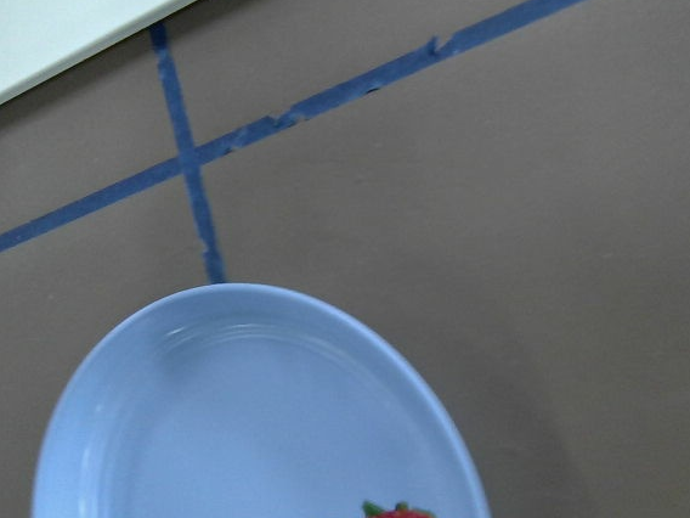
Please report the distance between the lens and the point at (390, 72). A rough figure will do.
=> Roughly 10 inches
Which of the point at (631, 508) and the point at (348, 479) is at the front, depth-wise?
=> The point at (631, 508)
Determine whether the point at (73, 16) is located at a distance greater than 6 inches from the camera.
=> Yes
